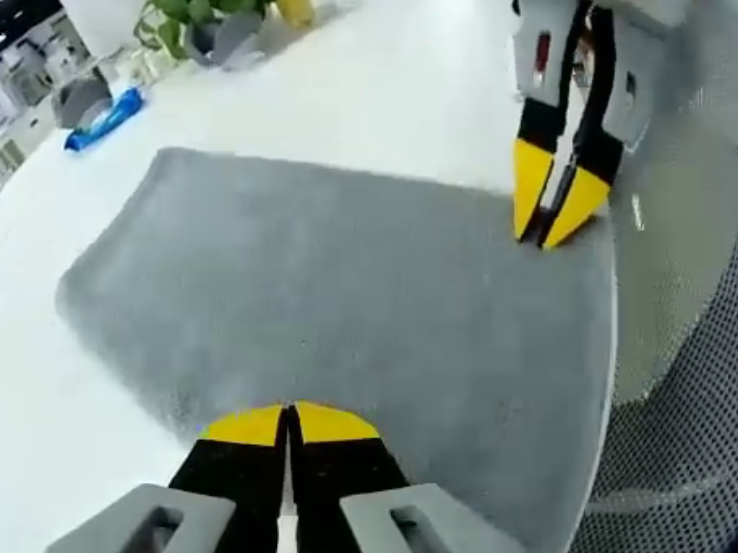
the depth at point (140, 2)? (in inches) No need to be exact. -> 67 in
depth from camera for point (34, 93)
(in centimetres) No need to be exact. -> 161 cm
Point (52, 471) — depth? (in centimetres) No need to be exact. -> 13 cm
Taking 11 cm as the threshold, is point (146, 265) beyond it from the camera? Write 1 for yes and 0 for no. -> 1
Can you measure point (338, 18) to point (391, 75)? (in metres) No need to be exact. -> 0.33 m
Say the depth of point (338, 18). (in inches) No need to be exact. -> 20 in
